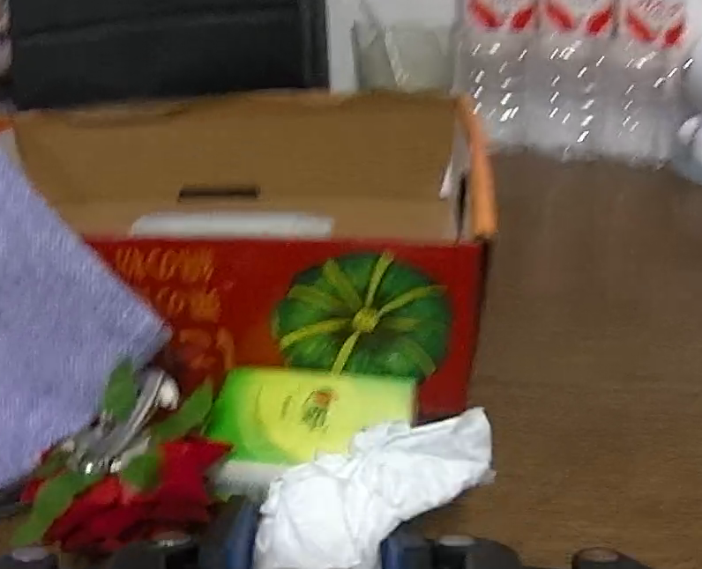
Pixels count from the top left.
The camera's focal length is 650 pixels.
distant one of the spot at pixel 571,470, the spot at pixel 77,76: The spot at pixel 77,76
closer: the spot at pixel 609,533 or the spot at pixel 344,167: The spot at pixel 609,533
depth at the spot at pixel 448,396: 9.0 in
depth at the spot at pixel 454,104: 15.8 in
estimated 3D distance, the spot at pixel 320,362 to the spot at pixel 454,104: 9.3 in
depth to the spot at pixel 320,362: 9.0 in
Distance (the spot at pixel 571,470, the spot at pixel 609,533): 1.2 in
